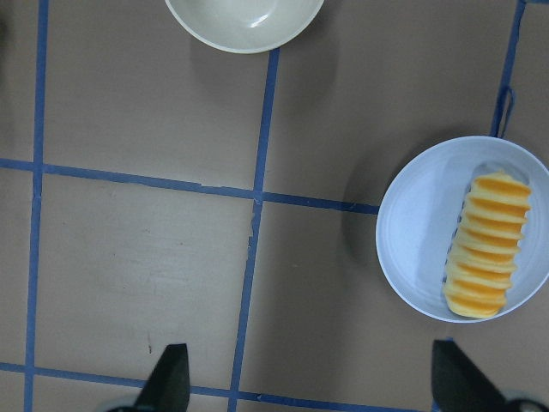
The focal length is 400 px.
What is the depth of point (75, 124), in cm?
42.3
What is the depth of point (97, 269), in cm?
44.7
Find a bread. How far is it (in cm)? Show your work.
Location: (484, 257)
Edge pixels: (468, 316), (506, 173)
Size in the image = sqrt((506 - 468)^2 + (316 - 173)^2) = 148 px
Real size ≈ 15.3 cm
Distance from the camera = focal length * real size / size in the image = 400 * 15.3 / 148 = 41.4 cm
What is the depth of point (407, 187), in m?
0.43
